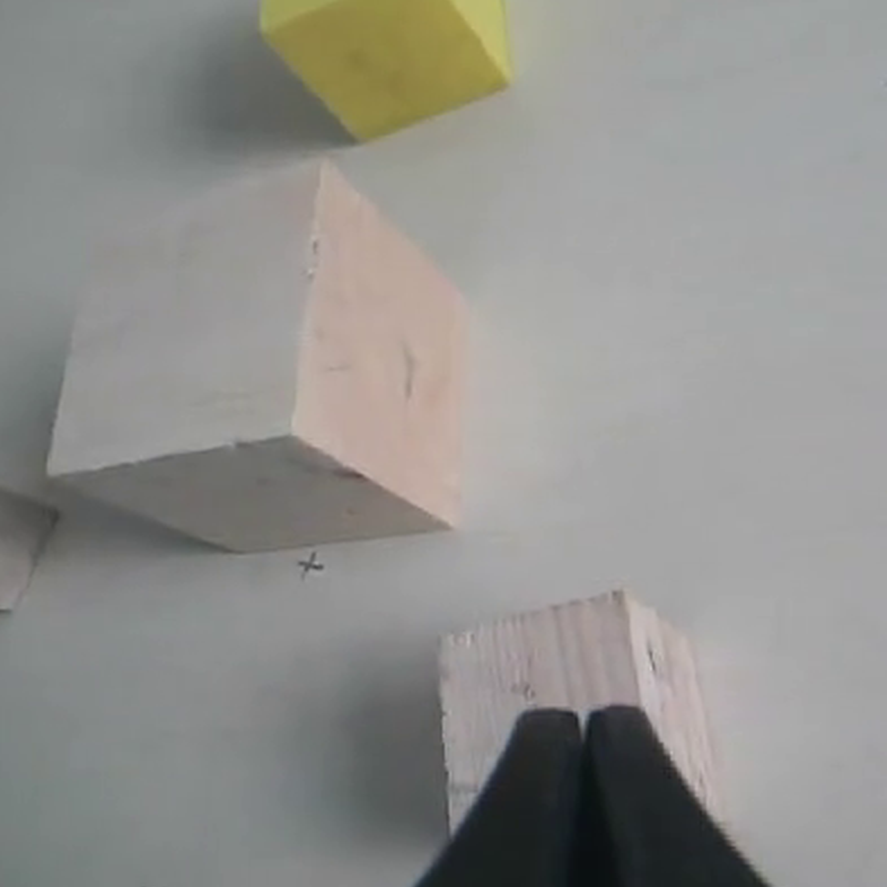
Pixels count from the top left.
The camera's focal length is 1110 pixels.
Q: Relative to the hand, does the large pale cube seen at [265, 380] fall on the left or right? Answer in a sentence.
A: Relative to my fingers, the large pale cube seen at [265, 380] is on my left.
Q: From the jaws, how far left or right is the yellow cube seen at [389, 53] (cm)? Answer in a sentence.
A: To line the gripper up with the yellow cube seen at [389, 53], it needs to move 5.7 centimetres to the left.
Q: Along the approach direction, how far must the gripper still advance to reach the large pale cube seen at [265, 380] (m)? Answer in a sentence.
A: The fingertips would draw level with the large pale cube seen at [265, 380] after a forward move of 0.165 metres.
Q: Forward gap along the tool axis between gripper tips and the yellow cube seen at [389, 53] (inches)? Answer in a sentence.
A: The forward distance from the fingertips along the gripper's axis to the yellow cube seen at [389, 53] is 11.5 inches.
